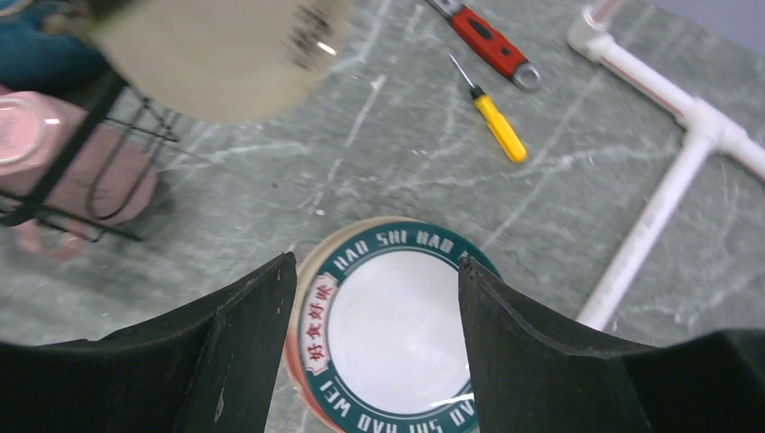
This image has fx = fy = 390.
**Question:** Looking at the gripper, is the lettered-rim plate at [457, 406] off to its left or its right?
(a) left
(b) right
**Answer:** b

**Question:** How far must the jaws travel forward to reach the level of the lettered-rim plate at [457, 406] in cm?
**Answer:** 1.2 cm

